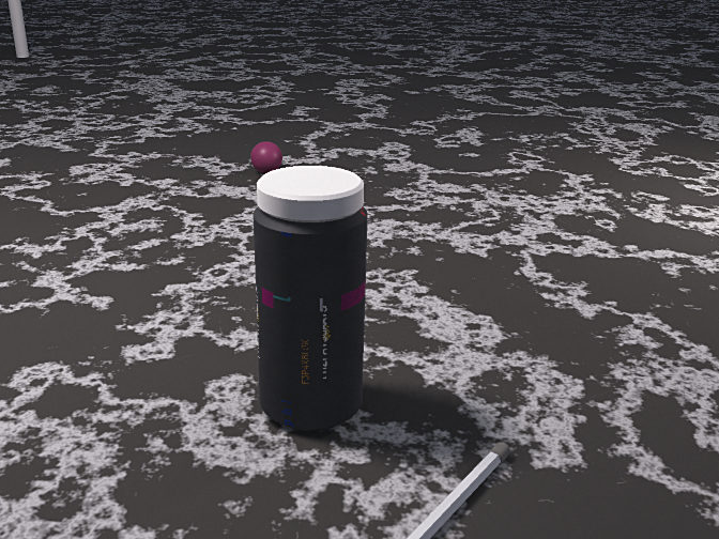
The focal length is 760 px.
- the ball seen at (265, 157) vs the jar seen at (310, 294) nearer: the jar
- lens-to-spot at pixel (286, 179) distance: 428 mm
- the spot at pixel (440, 451) depth (from camera): 451 mm
